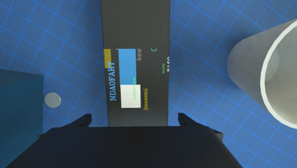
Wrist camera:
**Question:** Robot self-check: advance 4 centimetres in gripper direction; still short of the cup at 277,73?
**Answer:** no

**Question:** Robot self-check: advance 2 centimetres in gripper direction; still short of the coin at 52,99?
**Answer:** yes

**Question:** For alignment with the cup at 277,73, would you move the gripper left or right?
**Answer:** right

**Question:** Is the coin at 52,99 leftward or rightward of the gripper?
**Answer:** left

